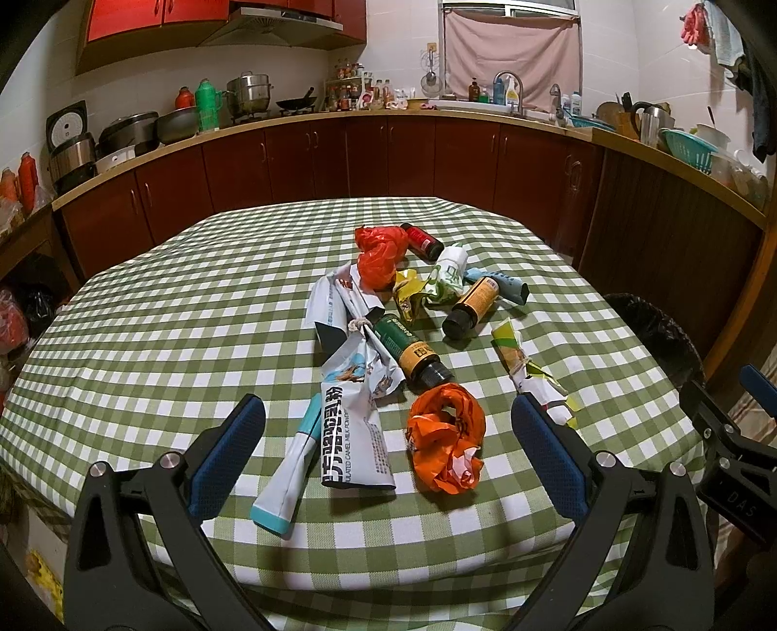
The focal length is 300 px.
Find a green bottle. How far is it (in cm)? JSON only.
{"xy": [411, 347], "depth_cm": 19.4}
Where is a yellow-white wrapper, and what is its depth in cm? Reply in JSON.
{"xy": [525, 364], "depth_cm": 18.6}
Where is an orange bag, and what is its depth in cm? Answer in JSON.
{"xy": [447, 437], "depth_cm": 13.5}
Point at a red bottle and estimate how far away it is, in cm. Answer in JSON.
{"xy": [423, 240], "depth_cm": 32.4}
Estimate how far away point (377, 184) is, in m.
1.965
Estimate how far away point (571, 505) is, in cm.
5.8
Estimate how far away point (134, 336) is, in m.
0.235
